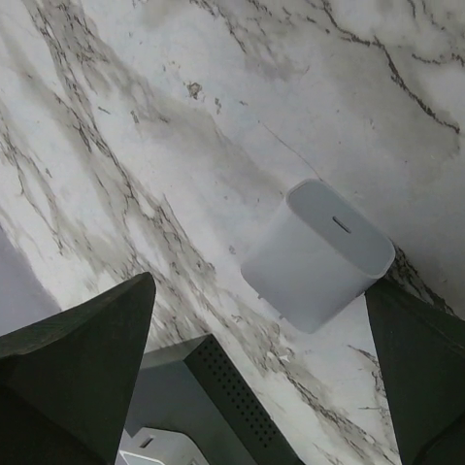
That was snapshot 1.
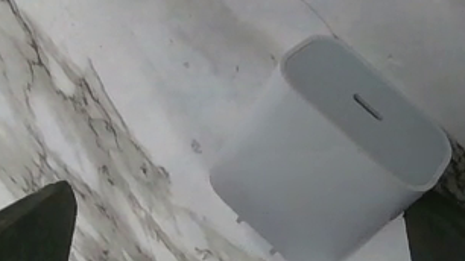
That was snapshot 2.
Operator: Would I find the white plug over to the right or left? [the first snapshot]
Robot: right
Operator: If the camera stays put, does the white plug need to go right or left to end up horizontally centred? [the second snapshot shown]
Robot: left
